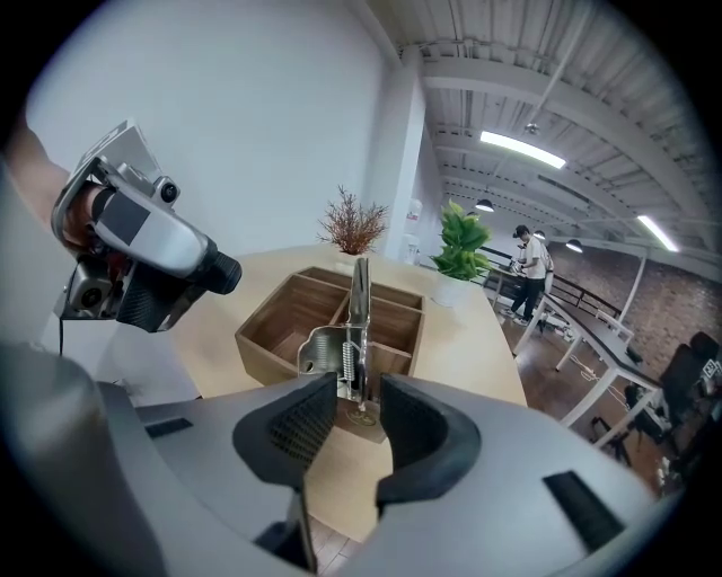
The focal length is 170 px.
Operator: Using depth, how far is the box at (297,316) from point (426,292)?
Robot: around 46.1 cm
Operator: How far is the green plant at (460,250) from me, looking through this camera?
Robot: around 41.1 cm
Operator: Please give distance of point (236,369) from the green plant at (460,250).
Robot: around 53.7 cm
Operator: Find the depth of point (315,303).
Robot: around 23.5 cm
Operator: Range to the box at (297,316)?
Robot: around 25.7 cm
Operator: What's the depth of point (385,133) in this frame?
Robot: around 116.3 cm
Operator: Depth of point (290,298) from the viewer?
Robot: around 24.2 cm
